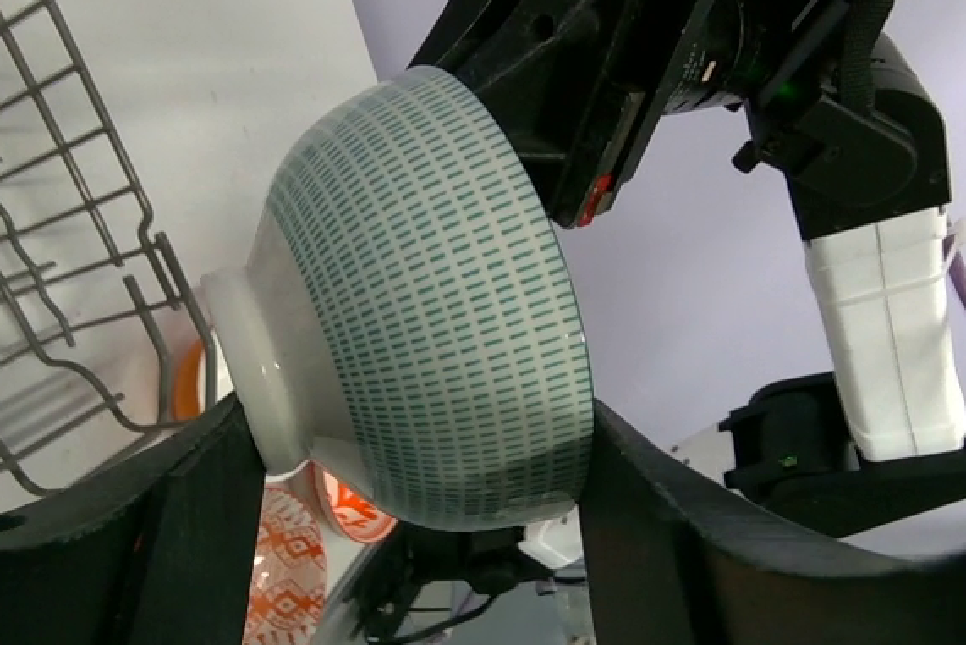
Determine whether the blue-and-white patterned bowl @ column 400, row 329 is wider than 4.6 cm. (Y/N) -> Y
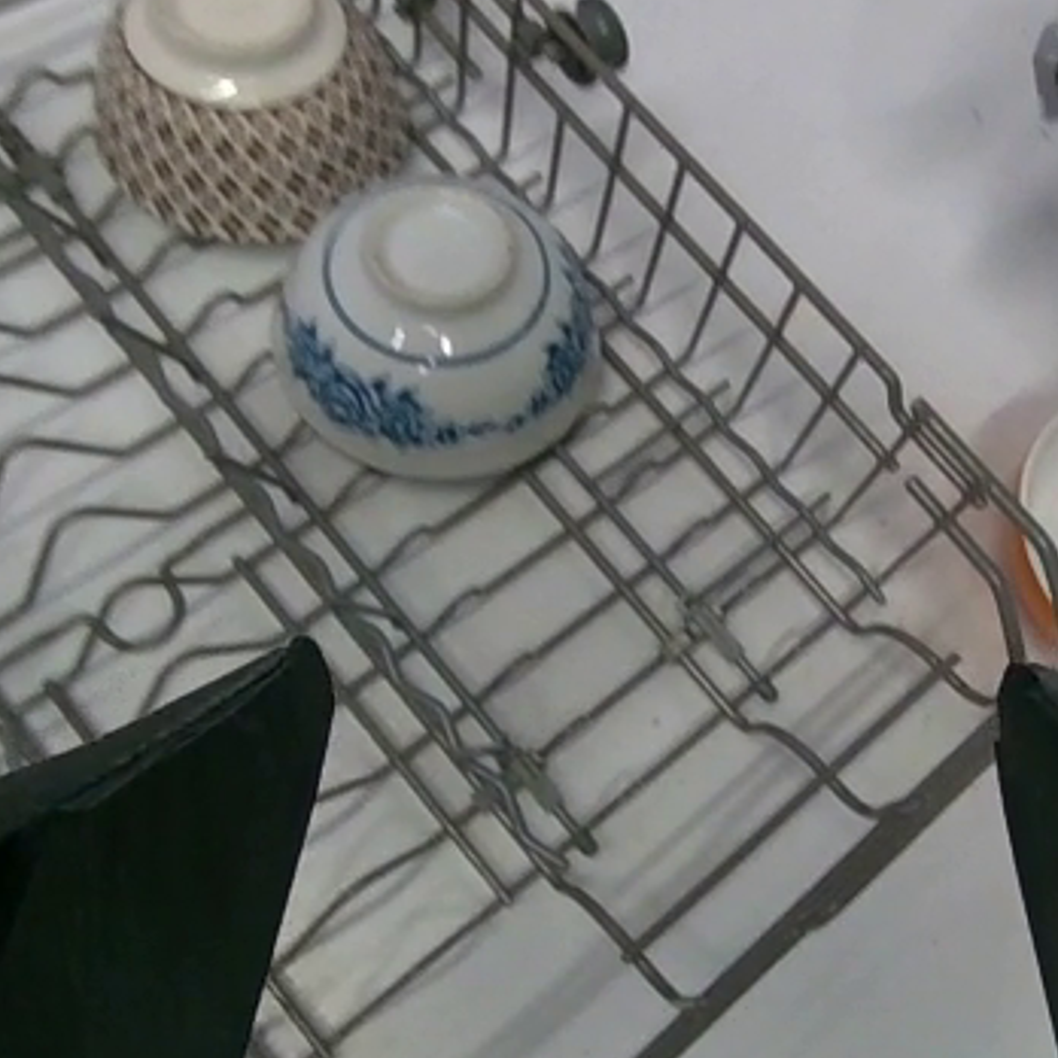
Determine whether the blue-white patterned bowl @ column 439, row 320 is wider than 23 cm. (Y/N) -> N
